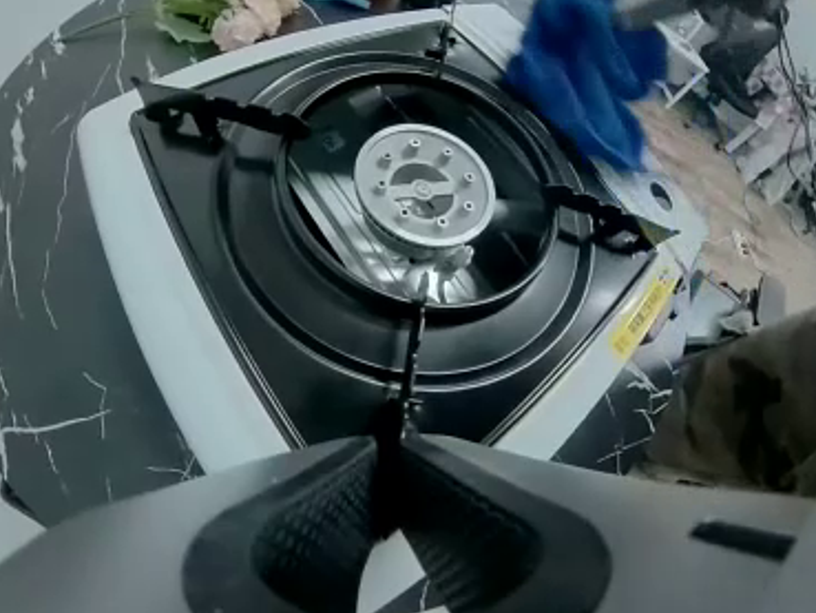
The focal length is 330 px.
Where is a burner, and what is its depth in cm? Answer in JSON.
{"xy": [416, 184], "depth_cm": 15.2}
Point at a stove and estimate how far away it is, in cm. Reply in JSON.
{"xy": [246, 275], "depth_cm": 12.0}
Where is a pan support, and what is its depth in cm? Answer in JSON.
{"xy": [416, 359], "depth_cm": 13.1}
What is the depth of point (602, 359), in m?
0.134
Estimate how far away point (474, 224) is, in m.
0.148
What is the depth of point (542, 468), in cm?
7.4
